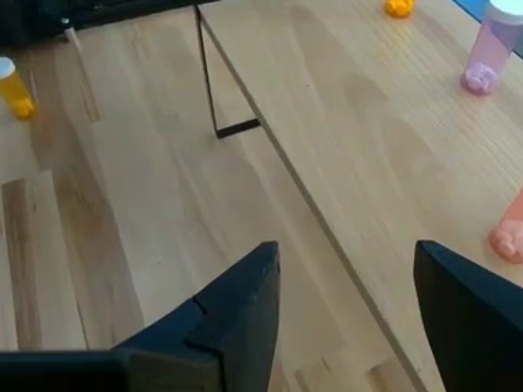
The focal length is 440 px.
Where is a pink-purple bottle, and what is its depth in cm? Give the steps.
Pixel: (511, 4)
Edge pixels: (477, 36), (512, 48)
Apparent size = sqrt((512 - 477)**2 + (48 - 36)**2) = 37 px
Actual size ~ 2.2 cm
Depth = focal length * actual size / apparent size = 440 * 2.2 / 37 = 26.2 cm
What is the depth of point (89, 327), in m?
0.335
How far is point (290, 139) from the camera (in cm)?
26.4
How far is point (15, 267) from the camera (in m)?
0.360
